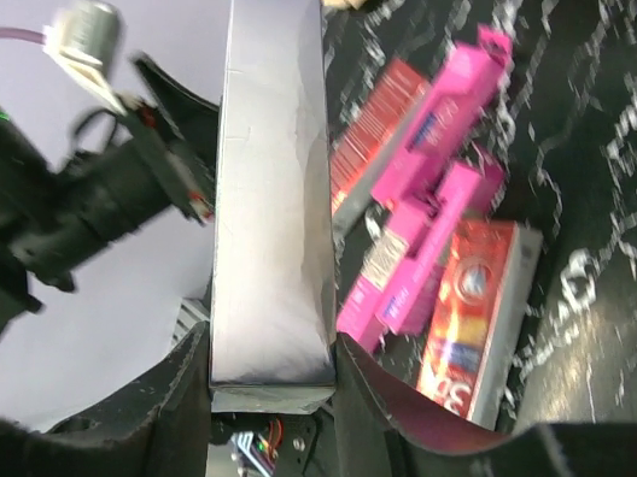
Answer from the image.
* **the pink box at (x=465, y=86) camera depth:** 42 centimeters
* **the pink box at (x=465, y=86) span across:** 5 centimeters
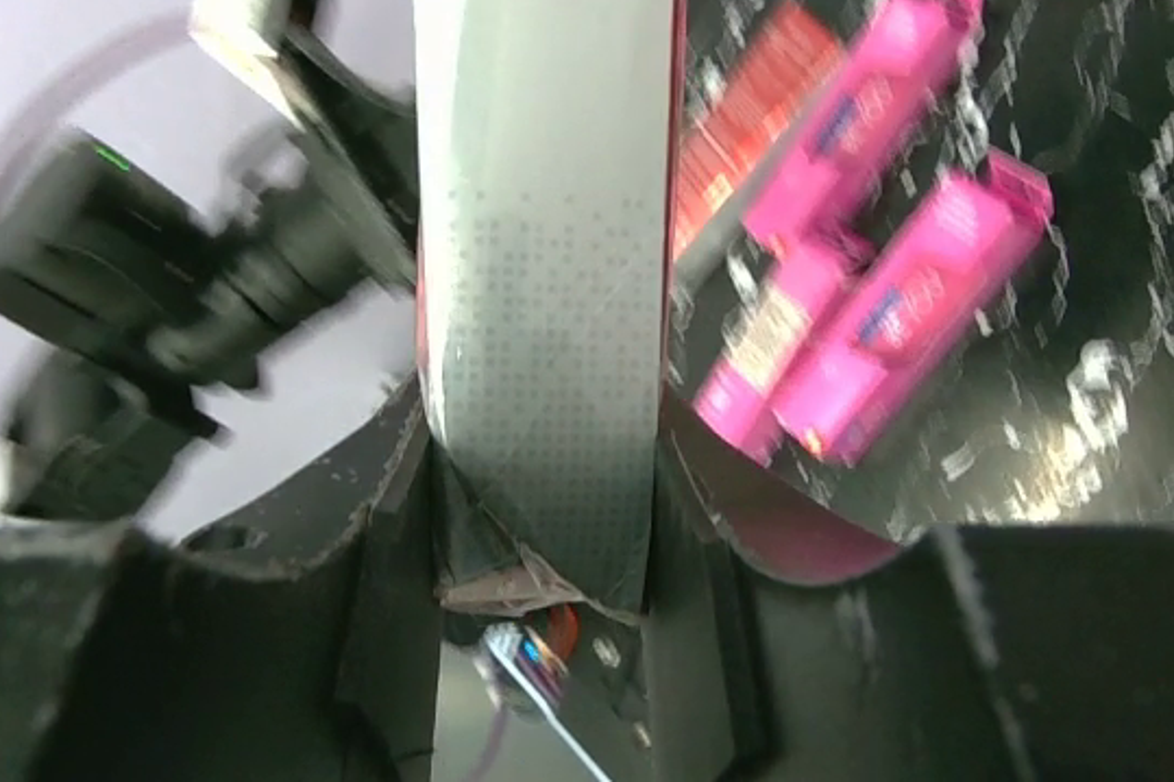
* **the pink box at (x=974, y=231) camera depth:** 41 centimeters
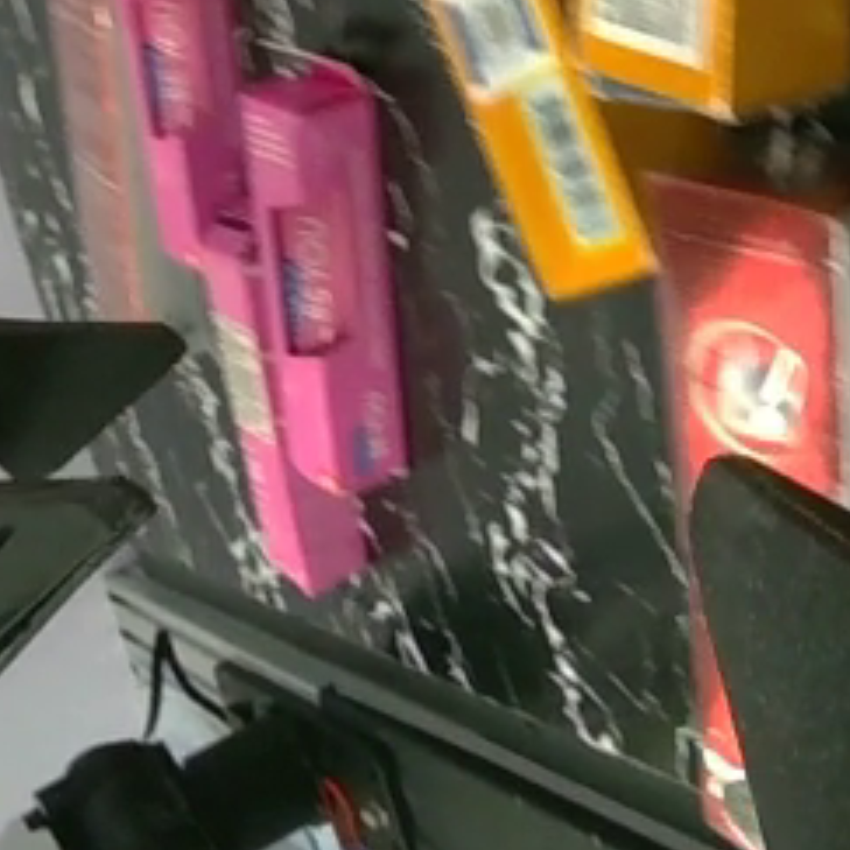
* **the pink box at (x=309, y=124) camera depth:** 48 centimeters
